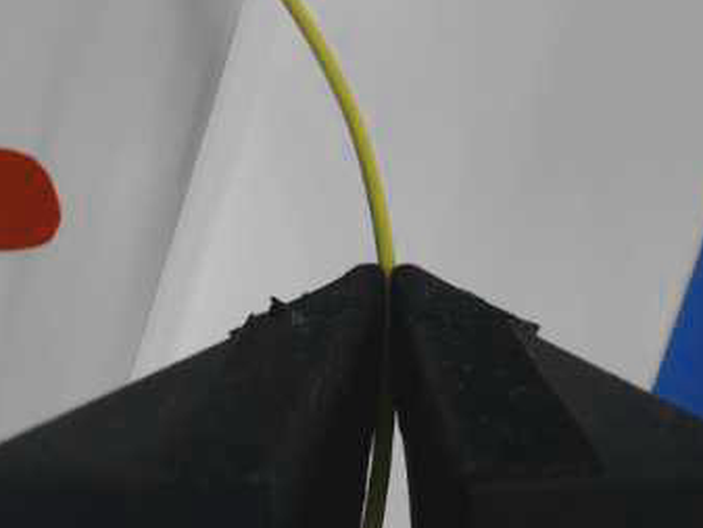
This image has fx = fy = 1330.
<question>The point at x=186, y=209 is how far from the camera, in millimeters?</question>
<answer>It's roughly 205 millimeters from the lens.</answer>
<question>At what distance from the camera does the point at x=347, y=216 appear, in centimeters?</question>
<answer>Somewhere near 22.6 centimeters.</answer>
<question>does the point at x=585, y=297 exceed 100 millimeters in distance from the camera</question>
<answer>Yes</answer>
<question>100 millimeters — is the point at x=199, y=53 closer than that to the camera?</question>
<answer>No</answer>
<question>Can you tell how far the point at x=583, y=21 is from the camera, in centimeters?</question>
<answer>The camera is 22.4 centimeters from the point at x=583, y=21.</answer>
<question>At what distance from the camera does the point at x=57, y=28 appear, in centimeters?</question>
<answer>It's 19.5 centimeters away.</answer>
